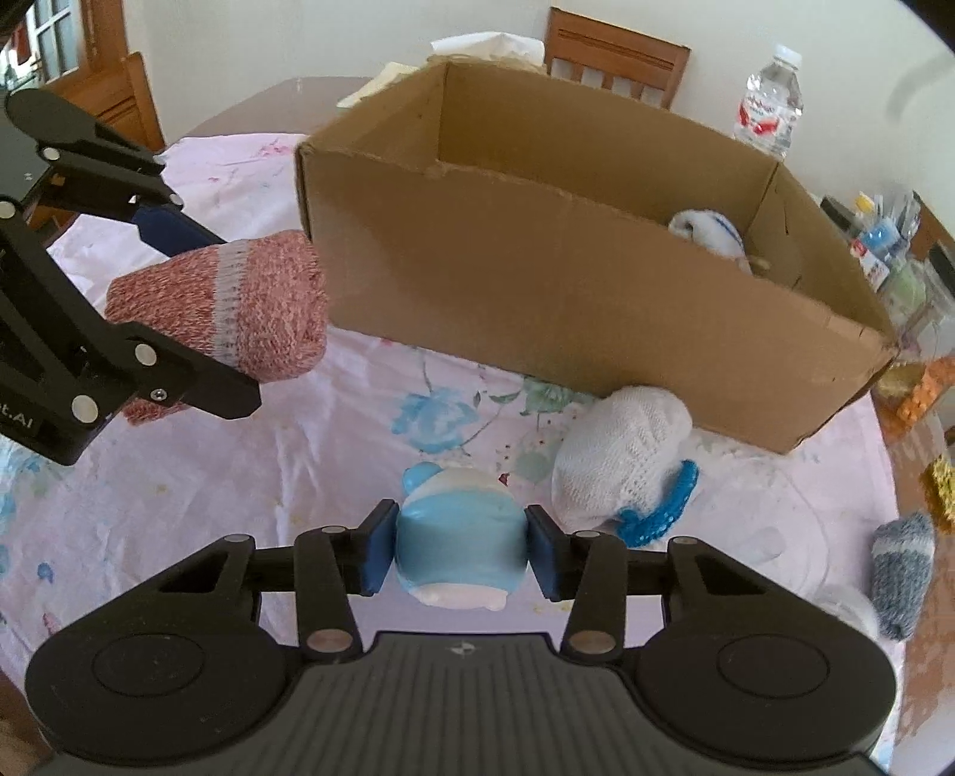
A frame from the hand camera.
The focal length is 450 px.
| width of the blue-and-white plush toy seen at (462,529) | 0.037 metres |
| the brown cardboard box seen at (485,213) vs the blue-and-white plush toy seen at (462,529) nearer | The blue-and-white plush toy |
